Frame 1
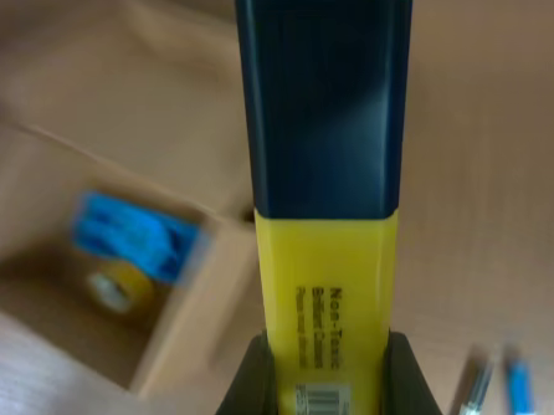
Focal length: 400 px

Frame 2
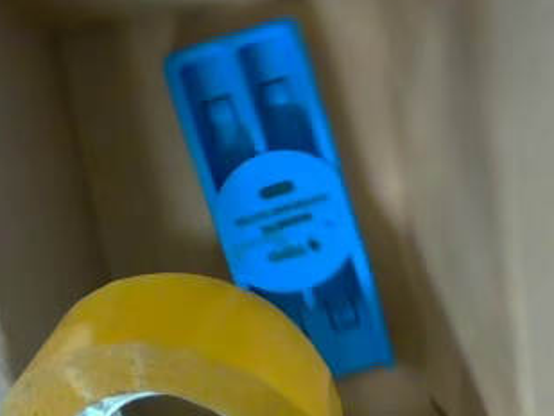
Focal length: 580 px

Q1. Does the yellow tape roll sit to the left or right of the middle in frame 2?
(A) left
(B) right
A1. (A)

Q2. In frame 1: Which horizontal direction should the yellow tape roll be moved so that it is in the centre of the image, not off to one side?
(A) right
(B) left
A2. (A)

